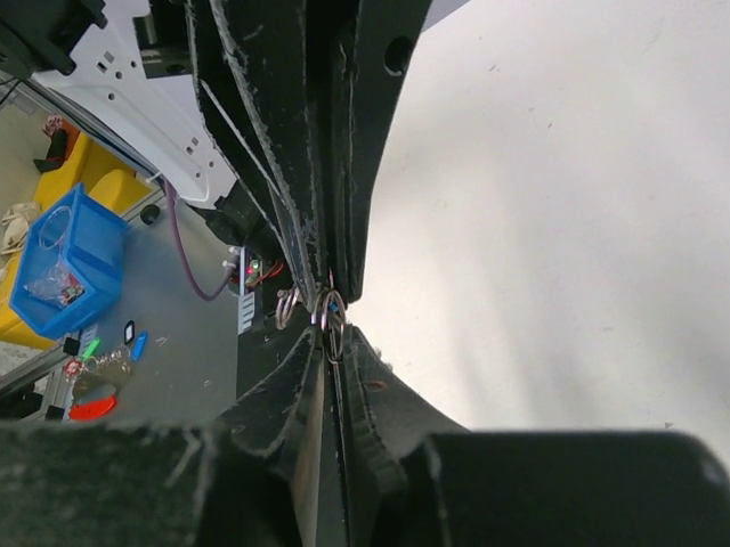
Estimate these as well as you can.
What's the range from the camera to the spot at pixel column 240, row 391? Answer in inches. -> around 22.1 in
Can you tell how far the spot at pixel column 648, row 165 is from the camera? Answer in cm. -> around 43.3 cm
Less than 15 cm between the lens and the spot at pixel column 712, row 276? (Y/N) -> N
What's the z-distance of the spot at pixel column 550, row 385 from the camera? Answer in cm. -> around 38.8 cm
